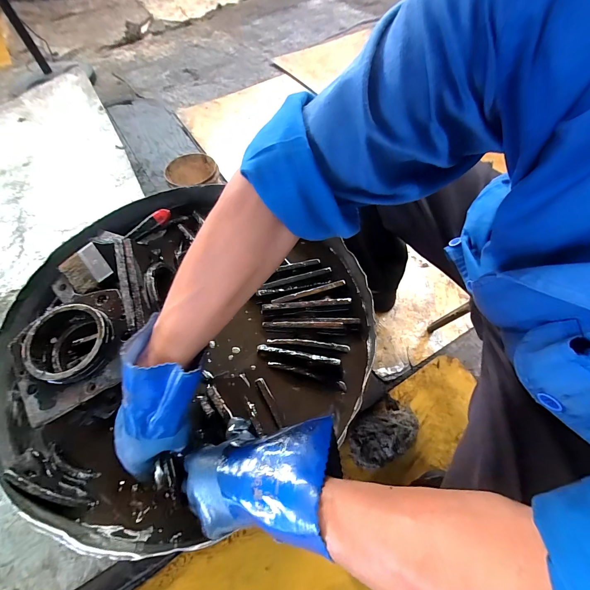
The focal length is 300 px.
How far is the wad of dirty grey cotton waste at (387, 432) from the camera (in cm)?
72.2
